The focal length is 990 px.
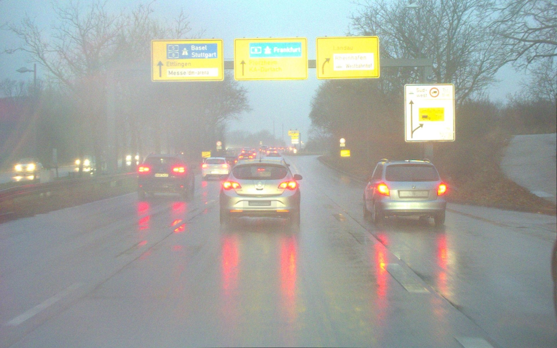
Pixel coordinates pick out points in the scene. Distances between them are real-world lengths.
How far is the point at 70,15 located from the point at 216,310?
1543 centimetres

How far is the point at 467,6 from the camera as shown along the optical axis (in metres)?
46.8

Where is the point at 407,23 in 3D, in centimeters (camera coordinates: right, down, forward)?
(618, -692, 4697)

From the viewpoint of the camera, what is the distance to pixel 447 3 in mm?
46840

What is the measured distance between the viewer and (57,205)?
93.6 ft

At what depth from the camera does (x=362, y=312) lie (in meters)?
47.4

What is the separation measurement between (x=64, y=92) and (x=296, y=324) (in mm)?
15442

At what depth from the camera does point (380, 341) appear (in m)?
47.2

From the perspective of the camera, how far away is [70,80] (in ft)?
153

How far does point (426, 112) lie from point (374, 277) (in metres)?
8.21

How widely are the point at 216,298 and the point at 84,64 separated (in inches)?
498

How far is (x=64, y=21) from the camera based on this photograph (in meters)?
46.3

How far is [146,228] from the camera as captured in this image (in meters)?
47.4

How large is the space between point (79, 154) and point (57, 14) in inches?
257

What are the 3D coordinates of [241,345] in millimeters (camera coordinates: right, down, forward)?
(-1663, 8260, 47166)

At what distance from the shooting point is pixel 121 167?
4731 centimetres

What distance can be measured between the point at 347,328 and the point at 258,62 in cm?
1328

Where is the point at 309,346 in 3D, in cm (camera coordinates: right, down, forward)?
(155, 831, 4727)
